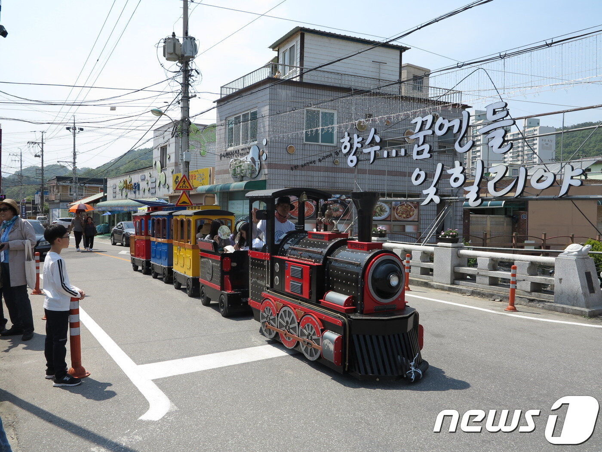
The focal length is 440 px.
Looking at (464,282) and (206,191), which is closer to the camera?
(464,282)

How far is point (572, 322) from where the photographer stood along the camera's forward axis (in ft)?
26.0

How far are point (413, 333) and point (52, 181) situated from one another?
276 ft

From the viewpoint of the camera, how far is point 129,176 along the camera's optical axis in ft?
129

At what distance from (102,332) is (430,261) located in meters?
9.74

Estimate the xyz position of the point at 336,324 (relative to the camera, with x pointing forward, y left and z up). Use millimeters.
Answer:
(5156, -414, -1151)

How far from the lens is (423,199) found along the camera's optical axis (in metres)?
13.3

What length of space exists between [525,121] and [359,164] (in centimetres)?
1054

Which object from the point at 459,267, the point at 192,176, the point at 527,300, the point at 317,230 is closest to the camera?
the point at 317,230

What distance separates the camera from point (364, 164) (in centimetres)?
2147

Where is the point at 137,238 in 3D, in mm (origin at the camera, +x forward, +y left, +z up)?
(14391, 5326, -413)

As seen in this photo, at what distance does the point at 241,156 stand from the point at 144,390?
1769 centimetres

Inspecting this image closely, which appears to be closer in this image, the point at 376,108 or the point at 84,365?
the point at 84,365

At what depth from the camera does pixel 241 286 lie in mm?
8227

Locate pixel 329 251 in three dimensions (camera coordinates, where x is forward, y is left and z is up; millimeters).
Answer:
(5867, -379, -334)

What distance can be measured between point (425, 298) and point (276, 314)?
508 cm

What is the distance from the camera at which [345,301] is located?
5.23 meters

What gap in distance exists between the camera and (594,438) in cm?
380

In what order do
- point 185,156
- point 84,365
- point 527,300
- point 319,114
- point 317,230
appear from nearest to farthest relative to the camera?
1. point 84,365
2. point 317,230
3. point 527,300
4. point 185,156
5. point 319,114

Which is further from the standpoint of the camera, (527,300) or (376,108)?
(376,108)

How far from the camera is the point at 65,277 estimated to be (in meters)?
4.88

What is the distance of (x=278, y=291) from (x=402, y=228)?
53.1ft

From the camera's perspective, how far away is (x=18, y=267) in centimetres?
651
